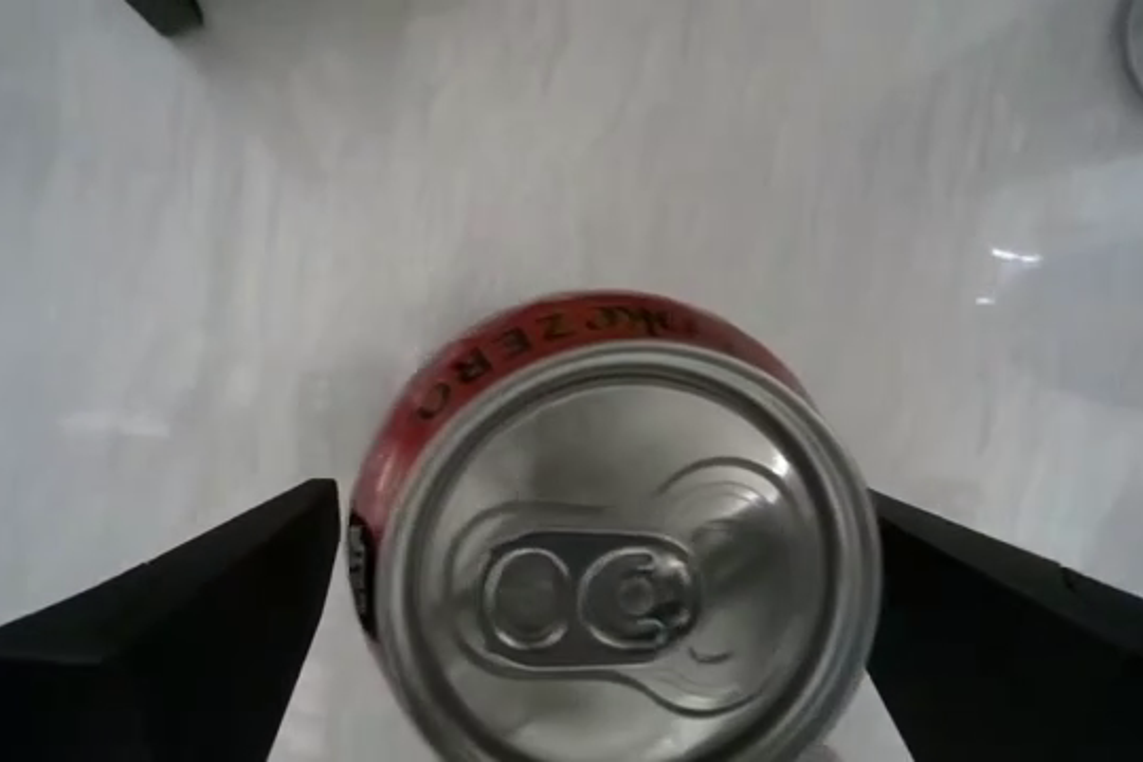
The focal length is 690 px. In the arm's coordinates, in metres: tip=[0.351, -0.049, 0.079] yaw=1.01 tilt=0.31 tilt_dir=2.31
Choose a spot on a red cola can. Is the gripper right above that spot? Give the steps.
Red cola can: at (619, 528)
Spot straight below the gripper: (571, 506)
Offset right in the picture ≈ 0.000 m
Offset up in the picture ≈ 0.004 m
Picture right, in the arm's axes = (cos(yaw), sin(yaw)) = (cos(1.01), sin(1.01)) = (0.532, 0.847)
Picture up, in the arm's axes = (-sin(yaw), cos(yaw)) = (-0.847, 0.532)
Move = offset right * picture right + offset up * picture up = 0.000 * (0.532, 0.847) + 0.004 * (-0.847, 0.532) = (-0.003, 0.002) m
New position = tip + move = (0.351, -0.049) + (-0.003, 0.002) = (0.348, -0.047) m
Length of the move = sqrt((-0.003)^2 + 0.002^2) = 0.004 m
Lined up (within 0.02 m)? 0.004 < 0.02, so yes
